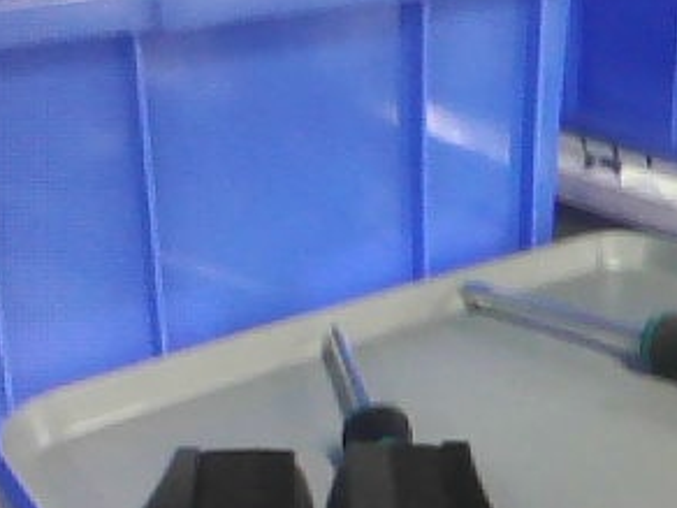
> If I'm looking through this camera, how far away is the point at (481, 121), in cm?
53.6 cm
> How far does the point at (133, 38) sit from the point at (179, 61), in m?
0.022 m
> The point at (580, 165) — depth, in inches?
31.0 in
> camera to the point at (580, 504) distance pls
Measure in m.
0.379 m
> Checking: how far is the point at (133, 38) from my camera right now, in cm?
43.1 cm
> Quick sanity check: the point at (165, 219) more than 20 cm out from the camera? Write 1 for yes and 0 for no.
1
